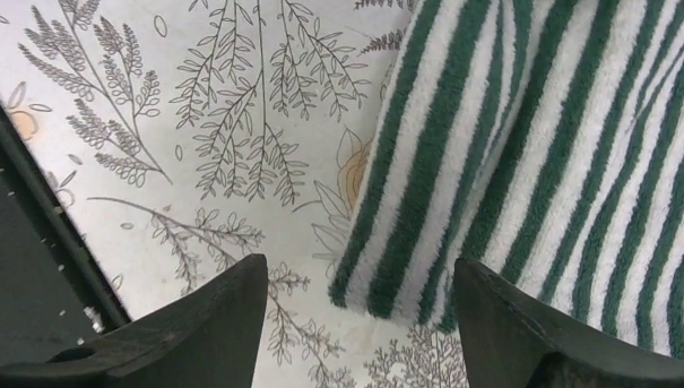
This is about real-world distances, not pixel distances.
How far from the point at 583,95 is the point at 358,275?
0.386ft

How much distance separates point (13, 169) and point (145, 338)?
5.22 inches

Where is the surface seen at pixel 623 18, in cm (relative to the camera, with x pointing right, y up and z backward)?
(11.3, 7.0, -19.3)

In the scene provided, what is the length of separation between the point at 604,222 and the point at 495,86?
7.4 cm

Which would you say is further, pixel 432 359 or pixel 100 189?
pixel 432 359

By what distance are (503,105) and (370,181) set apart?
0.06 m

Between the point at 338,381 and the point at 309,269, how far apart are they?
0.162 ft

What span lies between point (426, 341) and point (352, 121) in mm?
99

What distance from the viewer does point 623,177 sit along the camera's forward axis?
200 millimetres

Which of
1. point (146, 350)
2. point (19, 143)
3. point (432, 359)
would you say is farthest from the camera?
point (432, 359)

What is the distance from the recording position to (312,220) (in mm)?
199

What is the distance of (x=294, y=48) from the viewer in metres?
0.20

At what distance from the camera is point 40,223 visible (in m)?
0.18

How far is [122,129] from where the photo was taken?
186 mm

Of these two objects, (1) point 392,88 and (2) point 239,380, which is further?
(1) point 392,88

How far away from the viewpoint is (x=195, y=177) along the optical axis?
0.19m

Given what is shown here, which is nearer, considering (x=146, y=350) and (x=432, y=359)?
(x=146, y=350)

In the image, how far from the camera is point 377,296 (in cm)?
20.2

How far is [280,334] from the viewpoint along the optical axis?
0.651ft

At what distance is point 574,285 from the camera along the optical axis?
20.2cm

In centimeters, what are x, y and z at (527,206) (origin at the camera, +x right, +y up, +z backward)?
(7.8, -0.5, -20.2)

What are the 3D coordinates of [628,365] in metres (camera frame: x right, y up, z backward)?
(0.040, -0.024, -0.065)

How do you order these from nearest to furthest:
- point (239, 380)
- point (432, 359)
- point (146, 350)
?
point (146, 350) → point (239, 380) → point (432, 359)
